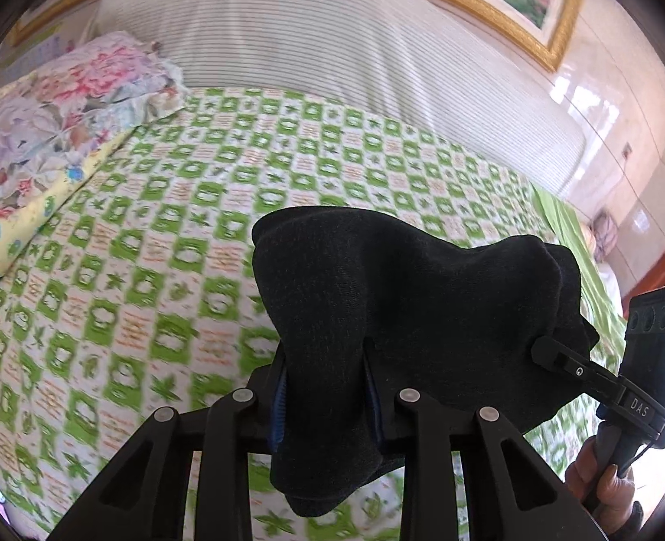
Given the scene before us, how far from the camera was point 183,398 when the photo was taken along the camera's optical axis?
17.0 centimetres

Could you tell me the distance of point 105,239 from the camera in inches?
8.91

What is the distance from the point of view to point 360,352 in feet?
0.362

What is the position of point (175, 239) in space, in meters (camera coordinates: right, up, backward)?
(-0.173, 0.035, -0.259)

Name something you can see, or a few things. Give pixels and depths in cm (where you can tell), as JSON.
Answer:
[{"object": "black pants", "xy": [409, 314], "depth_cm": 14.0}, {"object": "green-and-white checked bedspread", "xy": [167, 244], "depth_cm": 25.1}, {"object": "striped headboard", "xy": [331, 40]}]

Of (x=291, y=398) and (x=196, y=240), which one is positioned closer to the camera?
(x=291, y=398)

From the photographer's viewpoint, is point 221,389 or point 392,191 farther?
point 392,191

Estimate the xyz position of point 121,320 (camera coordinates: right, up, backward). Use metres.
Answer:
(-0.196, -0.046, -0.188)

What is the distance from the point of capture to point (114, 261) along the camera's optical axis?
21.8 centimetres

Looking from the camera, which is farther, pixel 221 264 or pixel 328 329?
pixel 221 264

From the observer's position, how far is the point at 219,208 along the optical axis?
0.989 ft

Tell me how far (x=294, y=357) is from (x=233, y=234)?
0.713 ft

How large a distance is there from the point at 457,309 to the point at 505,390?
64 mm

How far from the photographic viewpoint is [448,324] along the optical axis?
137 mm

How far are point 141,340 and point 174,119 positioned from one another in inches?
16.47

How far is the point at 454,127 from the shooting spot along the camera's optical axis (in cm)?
53.0

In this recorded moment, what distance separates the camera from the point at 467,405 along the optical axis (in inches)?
4.79

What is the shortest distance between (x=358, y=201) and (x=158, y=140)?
36.0 centimetres
